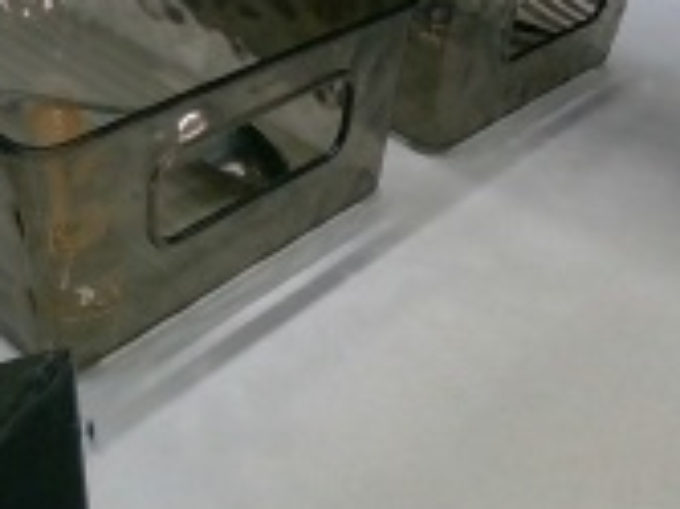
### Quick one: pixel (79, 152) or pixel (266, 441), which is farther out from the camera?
pixel (266, 441)

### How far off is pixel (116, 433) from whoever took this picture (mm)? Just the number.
238

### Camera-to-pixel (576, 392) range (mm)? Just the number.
270

